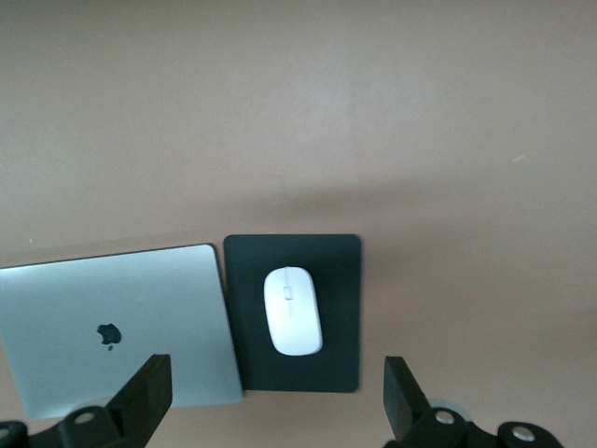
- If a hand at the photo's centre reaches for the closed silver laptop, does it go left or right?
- Left
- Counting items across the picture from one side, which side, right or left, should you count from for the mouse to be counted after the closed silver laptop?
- Left
